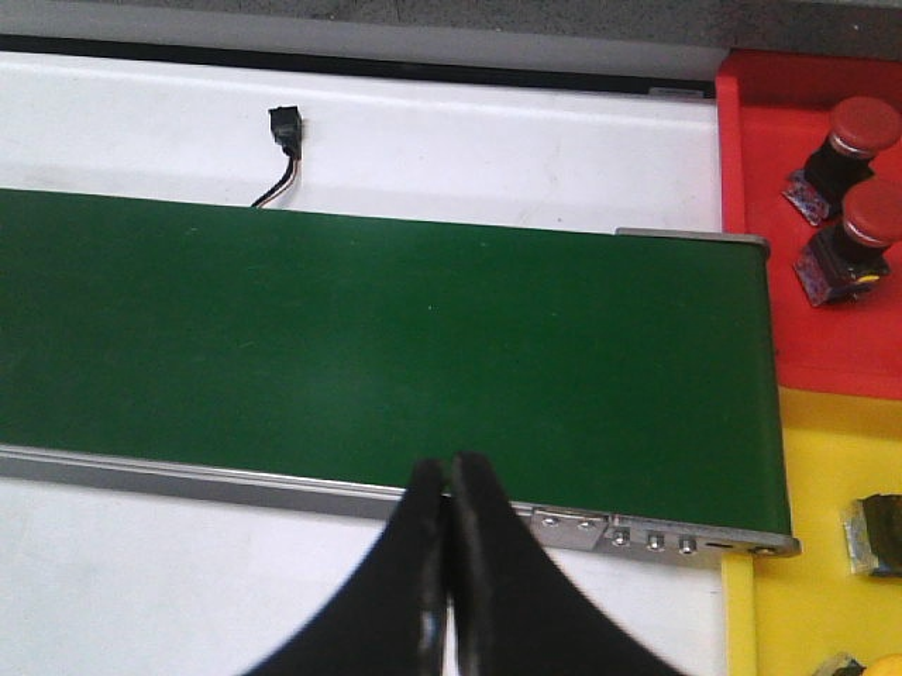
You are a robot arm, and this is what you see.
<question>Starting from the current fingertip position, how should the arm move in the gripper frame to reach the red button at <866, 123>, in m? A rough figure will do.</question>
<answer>Right: 0.23 meters, then up: 0.04 meters, then forward: 0.30 meters.</answer>
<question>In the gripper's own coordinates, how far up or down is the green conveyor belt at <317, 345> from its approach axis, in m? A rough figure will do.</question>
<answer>Down: 0.06 meters.</answer>
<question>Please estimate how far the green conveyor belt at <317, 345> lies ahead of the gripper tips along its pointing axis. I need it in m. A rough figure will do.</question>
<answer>0.23 meters.</answer>
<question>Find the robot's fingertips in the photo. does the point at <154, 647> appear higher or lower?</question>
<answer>Lower.</answer>
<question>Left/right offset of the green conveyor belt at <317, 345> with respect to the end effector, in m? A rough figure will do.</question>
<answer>Left: 0.07 meters.</answer>
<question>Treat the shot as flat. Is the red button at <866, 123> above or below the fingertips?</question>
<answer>Above.</answer>
